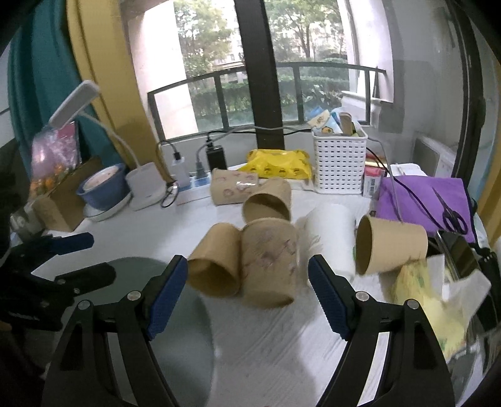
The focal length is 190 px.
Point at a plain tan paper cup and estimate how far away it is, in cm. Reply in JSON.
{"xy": [268, 239], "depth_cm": 19.3}
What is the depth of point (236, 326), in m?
0.178
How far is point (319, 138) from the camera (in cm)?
28.6
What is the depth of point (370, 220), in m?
0.174
